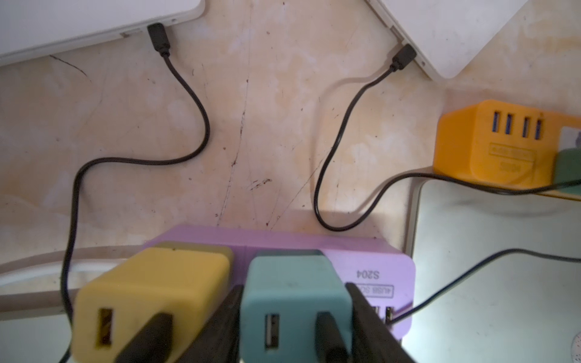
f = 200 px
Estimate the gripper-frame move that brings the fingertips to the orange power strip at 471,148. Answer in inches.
Right by 4.5 inches; up by 1.8 inches; forward by 2.4 inches.
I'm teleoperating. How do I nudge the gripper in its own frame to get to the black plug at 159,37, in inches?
Left by 3.2 inches; up by 4.1 inches; forward by 3.4 inches.
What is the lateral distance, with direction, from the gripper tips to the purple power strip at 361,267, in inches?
Right by 1.6 inches.
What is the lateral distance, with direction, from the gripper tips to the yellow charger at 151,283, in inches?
Left by 1.9 inches.
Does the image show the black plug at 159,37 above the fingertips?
Yes.
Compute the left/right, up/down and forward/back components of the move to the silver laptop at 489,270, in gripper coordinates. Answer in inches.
Right by 5.7 inches; down by 1.4 inches; forward by 1.7 inches.
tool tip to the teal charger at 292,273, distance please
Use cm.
1.6 centimetres.
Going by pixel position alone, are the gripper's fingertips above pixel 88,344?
Yes.
